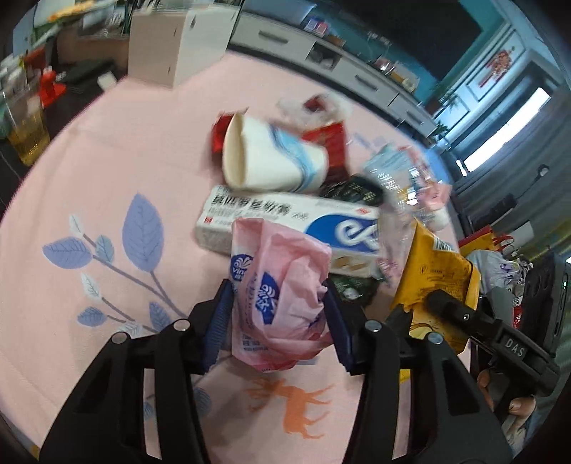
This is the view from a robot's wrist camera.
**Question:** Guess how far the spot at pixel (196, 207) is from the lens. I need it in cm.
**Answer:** Somewhere near 17.7 centimetres.

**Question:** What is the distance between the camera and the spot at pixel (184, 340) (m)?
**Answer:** It's roughly 0.068 metres from the lens.

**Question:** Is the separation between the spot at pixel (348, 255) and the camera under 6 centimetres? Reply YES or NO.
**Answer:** NO

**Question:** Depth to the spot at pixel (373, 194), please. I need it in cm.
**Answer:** Looks like 20.1 centimetres.

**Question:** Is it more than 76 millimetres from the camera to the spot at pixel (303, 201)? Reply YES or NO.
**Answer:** YES

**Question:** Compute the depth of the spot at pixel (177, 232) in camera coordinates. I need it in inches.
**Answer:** The spot at pixel (177, 232) sits about 6.3 inches away.

